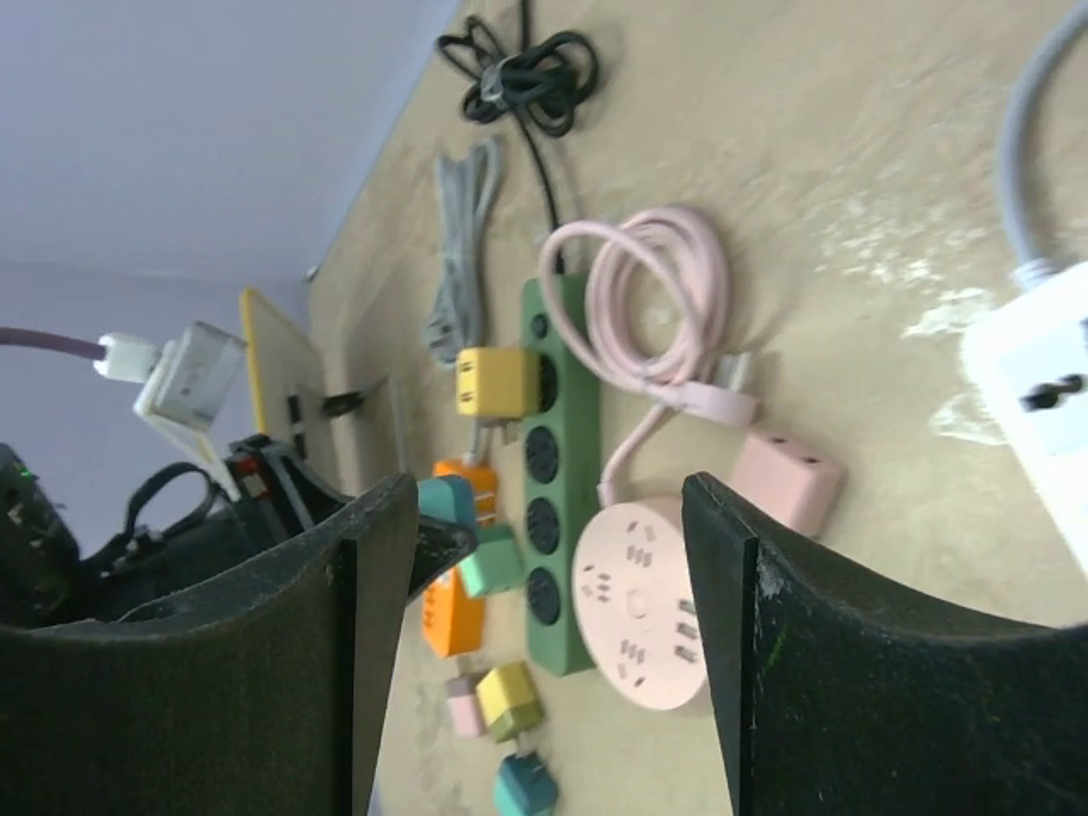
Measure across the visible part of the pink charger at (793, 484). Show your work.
Actual span: about 4.4 cm
Edges: (737, 456), (832, 503)
Span in pixels = sqrt((832 - 737)^2 + (503 - 456)^2) = 106 px
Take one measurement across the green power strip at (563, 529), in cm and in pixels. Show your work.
Actual span: about 20.6 cm
Edges: (559, 335), (566, 673)
Span in pixels = sqrt((566 - 559)^2 + (673 - 335)^2) = 338 px
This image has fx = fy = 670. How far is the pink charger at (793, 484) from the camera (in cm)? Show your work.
Depth = focal length * actual span / span in pixels = 670 * 4.4 / 106 = 27.8 cm
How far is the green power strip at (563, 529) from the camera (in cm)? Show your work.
Depth = focal length * actual span / span in pixels = 670 * 20.6 / 338 = 40.8 cm
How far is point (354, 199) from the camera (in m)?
0.77
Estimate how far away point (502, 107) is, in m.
0.46
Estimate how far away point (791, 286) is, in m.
0.30
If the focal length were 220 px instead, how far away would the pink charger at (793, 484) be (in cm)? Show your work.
Depth = focal length * actual span / span in pixels = 220 * 4.4 / 106 = 9.1 cm
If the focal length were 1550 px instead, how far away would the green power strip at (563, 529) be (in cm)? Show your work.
Depth = focal length * actual span / span in pixels = 1550 * 20.6 / 338 = 94.5 cm
